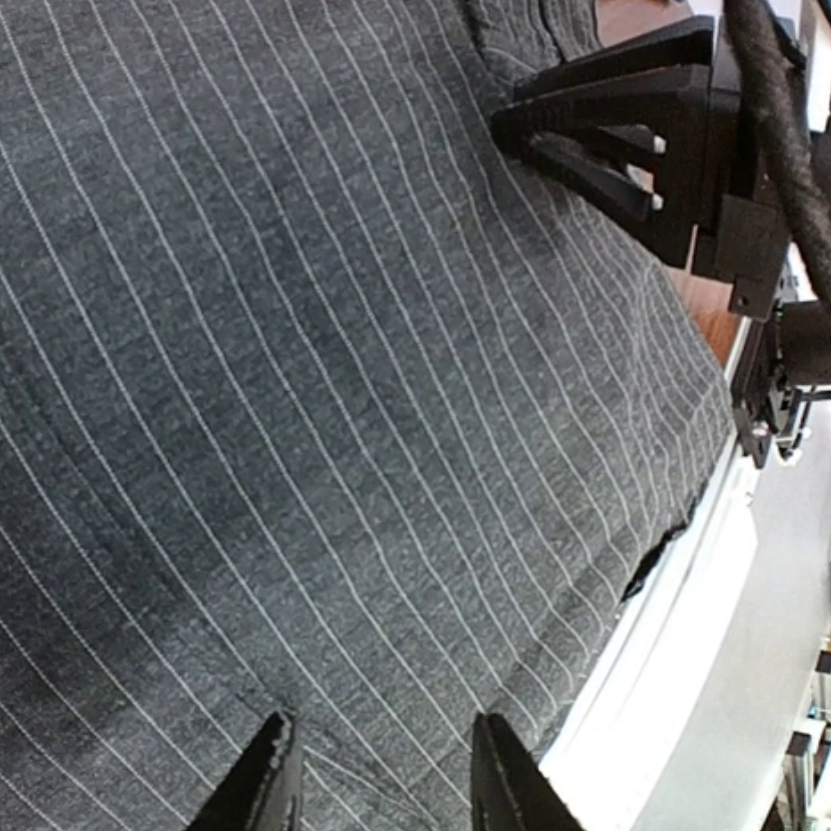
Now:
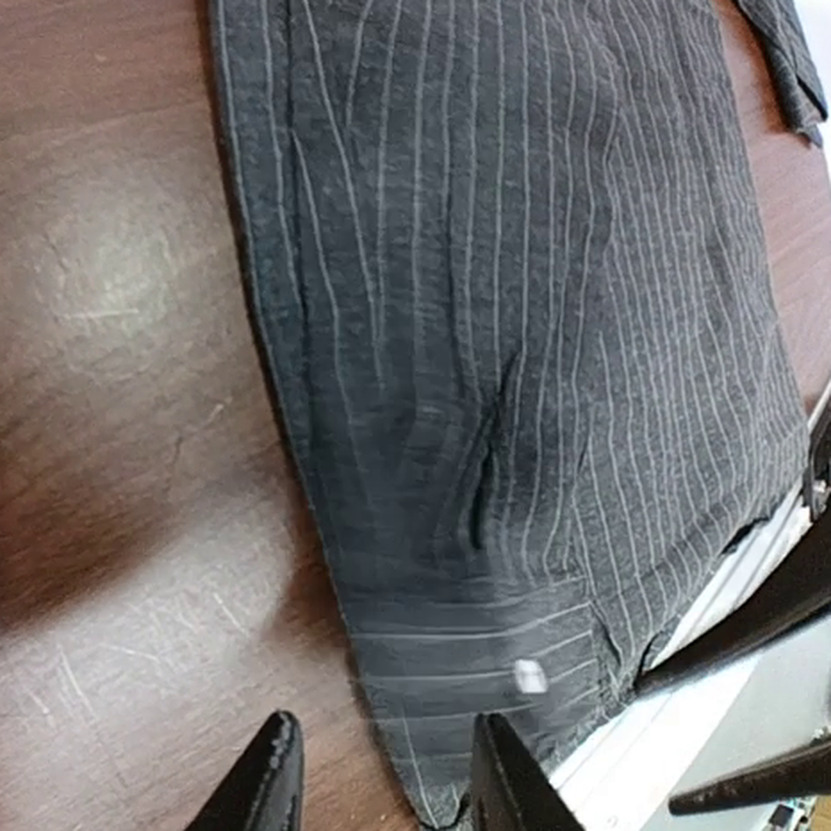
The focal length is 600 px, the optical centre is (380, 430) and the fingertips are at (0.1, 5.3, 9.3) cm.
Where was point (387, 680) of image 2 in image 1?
out of view
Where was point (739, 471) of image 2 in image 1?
[612, 516]
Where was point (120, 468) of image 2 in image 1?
out of view
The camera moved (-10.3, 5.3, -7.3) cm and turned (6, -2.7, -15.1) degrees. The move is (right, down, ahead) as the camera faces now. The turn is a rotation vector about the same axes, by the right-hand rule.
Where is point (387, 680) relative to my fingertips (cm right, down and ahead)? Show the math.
Match in image 1: out of view, so can't triangulate
Estimated depth ≈ 17.3 cm
Right of the camera ≈ 0.2 cm
Down from the camera ≈ 7.7 cm
From the fingertips = (right, down, depth) - fingertips = (0.2, 7.7, 17.3) - (0.1, 5.3, 9.3) = (0.1, 2.4, 8.0) cm
Between the fingers? no
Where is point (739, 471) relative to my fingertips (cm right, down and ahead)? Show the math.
Match in image 1: (612, 516)
Lens distortion: significant, but it mostly cancels in the depth
Without the rotation = (612, 516) rotated by (-6, 2.7, 15.1) degrees = (611, 647)
Shift in y = 647 - 471 = 176 px
Pixels from centre = 647 - 430 = 217 px
Depth = (focal length * move down - pixels from centre * move ahead) / shift = (600 * 5.3 - 217 * (-7.3)) / 176 = (3180 - (-1584.1)) / 176 = 4764.1 / 176 = 27.1 cm
Right of the camera ≈ 18.5 cm
Down from the camera ≈ 2.1 cm
From the fingertips = (right, down, depth) - fingertips = (18.5, 2.1, 27.1) - (0.1, 5.3, 9.3) = (18.4, -3.2, 17.8) cm
Between the fingers? no
